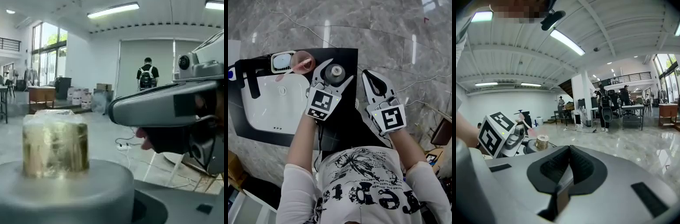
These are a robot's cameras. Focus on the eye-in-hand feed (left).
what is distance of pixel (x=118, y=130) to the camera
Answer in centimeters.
333.4

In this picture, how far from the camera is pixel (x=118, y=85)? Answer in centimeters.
515.9

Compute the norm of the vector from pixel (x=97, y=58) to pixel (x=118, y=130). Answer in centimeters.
337.6

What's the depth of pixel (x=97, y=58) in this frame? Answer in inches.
203.4

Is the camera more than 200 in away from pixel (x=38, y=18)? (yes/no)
No

